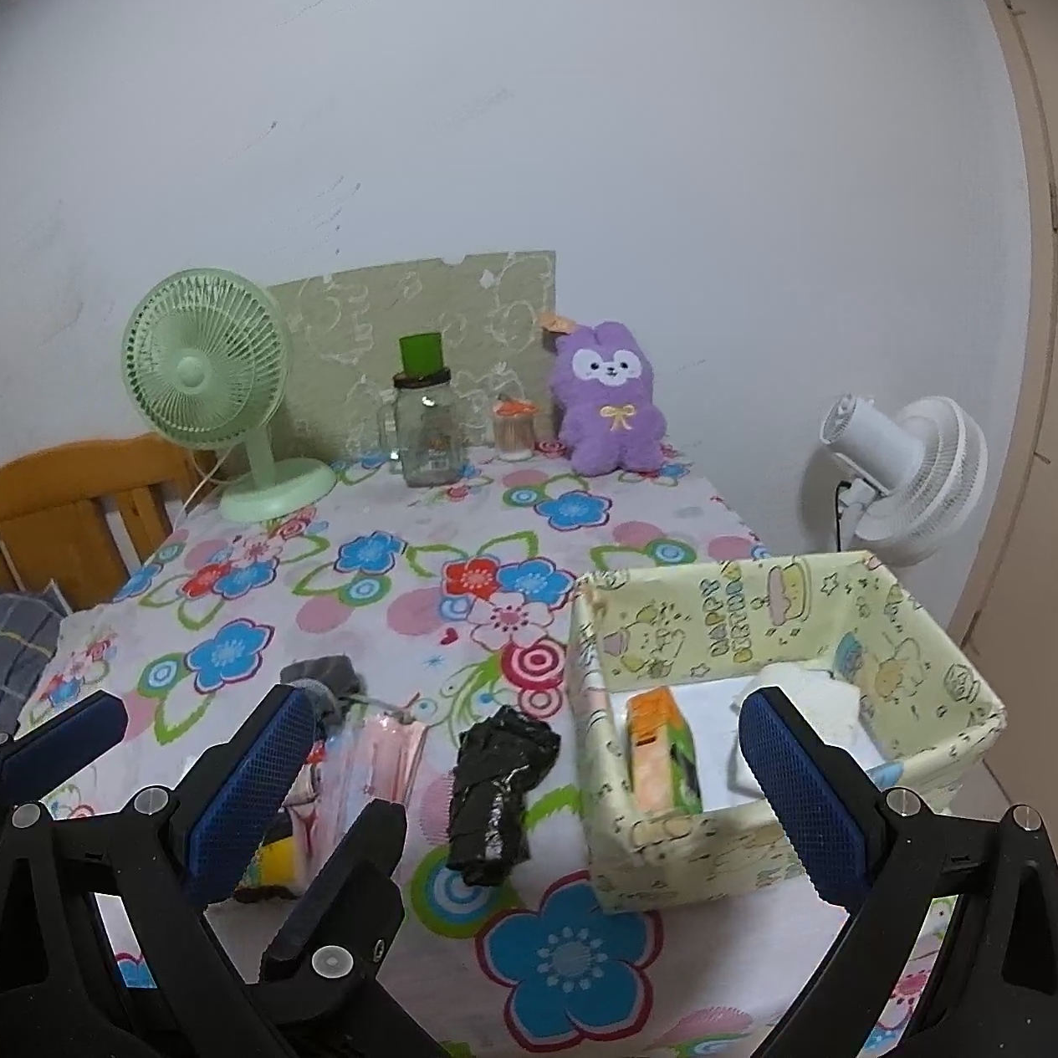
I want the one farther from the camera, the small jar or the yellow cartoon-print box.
the small jar
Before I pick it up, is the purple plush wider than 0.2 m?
no
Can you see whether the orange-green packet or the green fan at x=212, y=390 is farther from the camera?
the green fan
